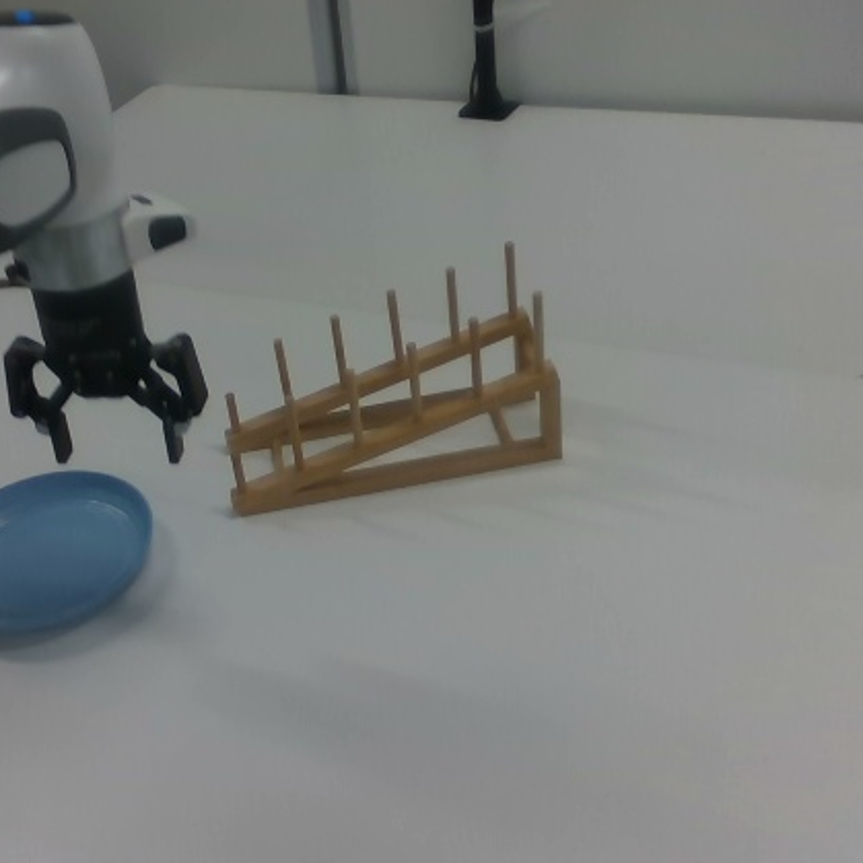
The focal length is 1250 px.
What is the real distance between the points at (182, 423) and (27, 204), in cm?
24.4
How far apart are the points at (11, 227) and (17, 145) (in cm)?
5.0
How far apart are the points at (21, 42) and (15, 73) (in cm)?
2.0
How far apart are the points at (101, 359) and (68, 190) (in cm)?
16.1
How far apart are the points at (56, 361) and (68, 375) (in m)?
0.016
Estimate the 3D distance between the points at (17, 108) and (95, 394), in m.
0.249
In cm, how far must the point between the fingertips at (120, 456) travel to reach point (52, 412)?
6.5
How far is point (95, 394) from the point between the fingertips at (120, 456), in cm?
6.6
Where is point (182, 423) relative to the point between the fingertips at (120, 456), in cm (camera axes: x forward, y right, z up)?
-3.0, 5.2, 2.7
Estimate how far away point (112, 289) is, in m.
0.885
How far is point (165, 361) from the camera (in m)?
0.929
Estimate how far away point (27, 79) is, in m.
0.783
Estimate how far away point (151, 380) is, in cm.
95.7
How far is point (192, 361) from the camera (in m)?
0.938
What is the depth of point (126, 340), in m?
0.908
